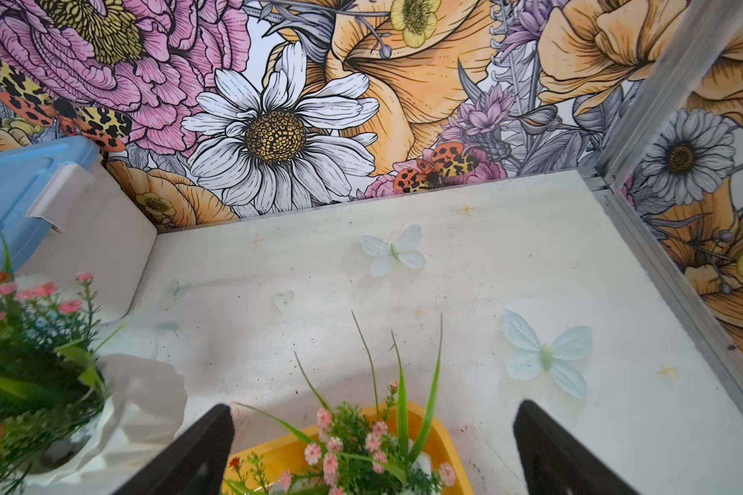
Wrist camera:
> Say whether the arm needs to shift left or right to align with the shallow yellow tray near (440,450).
right
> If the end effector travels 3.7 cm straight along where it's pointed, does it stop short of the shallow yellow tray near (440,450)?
Yes.
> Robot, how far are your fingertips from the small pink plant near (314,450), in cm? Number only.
11
